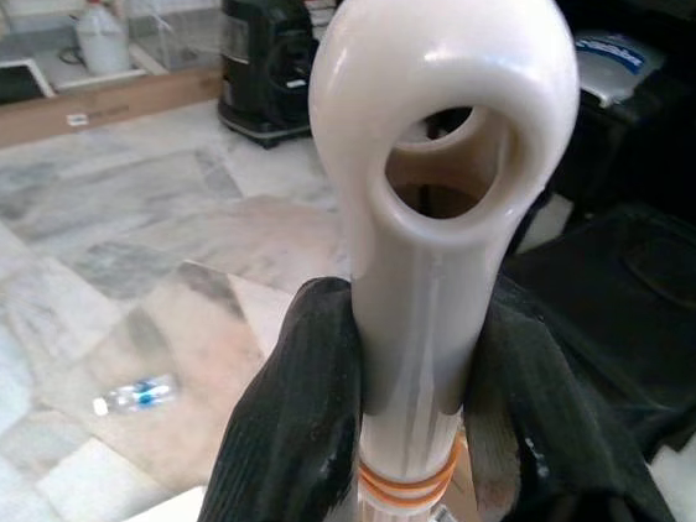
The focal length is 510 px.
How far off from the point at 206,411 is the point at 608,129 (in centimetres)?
94.0

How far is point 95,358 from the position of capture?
0.939 metres

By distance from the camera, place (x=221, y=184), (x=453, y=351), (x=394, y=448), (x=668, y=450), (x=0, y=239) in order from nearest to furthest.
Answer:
(x=453, y=351), (x=394, y=448), (x=668, y=450), (x=0, y=239), (x=221, y=184)

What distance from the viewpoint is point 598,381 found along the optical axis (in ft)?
2.600

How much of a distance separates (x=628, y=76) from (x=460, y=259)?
111.7cm

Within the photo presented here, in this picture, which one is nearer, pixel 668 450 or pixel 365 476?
pixel 365 476

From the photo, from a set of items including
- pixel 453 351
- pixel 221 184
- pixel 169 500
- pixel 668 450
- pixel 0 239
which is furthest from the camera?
pixel 221 184

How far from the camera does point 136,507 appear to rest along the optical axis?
2.536 ft

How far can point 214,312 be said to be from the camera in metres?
1.034

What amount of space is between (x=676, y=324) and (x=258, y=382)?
974 mm

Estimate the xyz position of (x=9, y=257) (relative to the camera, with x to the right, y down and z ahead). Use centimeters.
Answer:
(-71.2, -0.6, 108.5)

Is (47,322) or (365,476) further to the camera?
(47,322)

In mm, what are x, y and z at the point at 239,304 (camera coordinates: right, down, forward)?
(-225, 93, 1057)

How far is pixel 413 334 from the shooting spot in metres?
0.073

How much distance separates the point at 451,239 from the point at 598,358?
2.777ft

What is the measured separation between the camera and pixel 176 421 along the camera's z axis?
34.26 inches

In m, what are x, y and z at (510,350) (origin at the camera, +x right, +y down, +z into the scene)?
(0.023, 0.013, 0.069)

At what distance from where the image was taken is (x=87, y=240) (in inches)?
44.87

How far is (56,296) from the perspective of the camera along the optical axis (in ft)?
3.374

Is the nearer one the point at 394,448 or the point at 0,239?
the point at 394,448

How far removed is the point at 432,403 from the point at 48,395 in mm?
984

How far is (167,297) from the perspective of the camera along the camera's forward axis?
1.050 m
